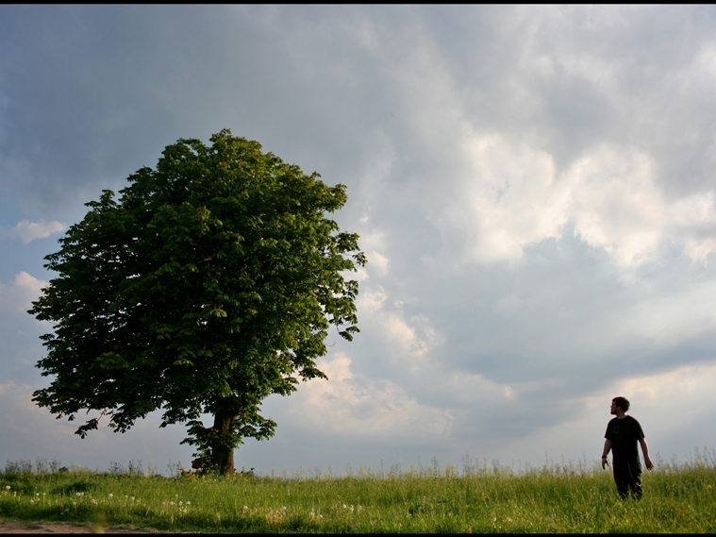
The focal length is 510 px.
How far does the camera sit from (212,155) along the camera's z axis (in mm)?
21498

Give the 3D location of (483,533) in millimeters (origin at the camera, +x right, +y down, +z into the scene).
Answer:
(2121, 4491, 8583)

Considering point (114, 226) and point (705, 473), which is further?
point (114, 226)

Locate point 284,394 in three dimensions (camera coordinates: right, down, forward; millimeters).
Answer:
(-3062, 5195, 20938)

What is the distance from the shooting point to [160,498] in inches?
489

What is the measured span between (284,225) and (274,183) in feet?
8.69

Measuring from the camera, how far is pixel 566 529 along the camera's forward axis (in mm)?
8731

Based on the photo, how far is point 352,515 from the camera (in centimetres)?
1010

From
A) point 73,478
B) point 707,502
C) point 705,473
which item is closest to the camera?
point 707,502

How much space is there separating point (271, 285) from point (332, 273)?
2.53m

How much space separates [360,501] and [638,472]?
6.45 m

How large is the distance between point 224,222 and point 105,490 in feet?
32.2

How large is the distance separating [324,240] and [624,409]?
1250cm

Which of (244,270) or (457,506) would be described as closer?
(457,506)

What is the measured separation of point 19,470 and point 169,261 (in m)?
9.45

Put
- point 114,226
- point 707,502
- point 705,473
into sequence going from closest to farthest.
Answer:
point 707,502, point 705,473, point 114,226

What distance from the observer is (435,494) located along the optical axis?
12895 mm

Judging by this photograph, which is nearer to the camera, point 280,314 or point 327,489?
point 327,489

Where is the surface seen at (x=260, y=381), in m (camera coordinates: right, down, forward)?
(-3.68, 4.27, 19.06)

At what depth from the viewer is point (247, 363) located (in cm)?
1800

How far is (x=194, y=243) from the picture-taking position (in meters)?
18.7

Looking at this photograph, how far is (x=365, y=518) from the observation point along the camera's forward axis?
32.4ft

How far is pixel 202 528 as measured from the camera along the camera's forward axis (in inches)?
377
